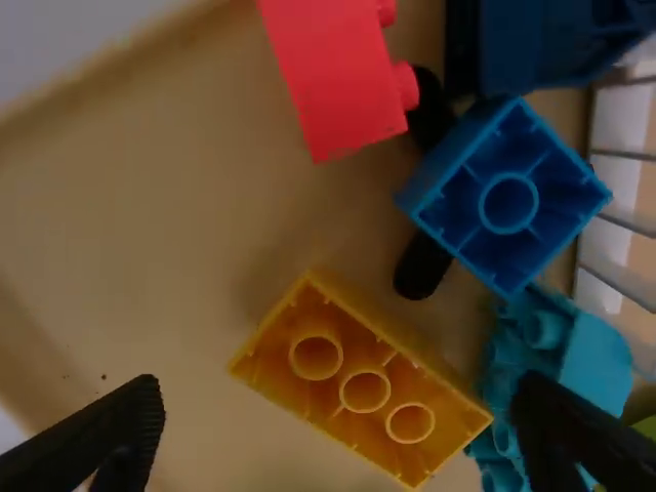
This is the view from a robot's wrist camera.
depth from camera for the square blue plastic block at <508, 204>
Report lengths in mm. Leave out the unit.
95

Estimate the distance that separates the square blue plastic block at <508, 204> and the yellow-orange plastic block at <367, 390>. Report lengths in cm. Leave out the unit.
6.2

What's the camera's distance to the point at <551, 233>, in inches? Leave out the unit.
3.7

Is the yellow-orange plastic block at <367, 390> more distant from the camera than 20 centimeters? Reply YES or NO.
NO.

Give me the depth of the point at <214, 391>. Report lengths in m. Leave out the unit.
0.131

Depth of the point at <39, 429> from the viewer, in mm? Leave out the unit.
120

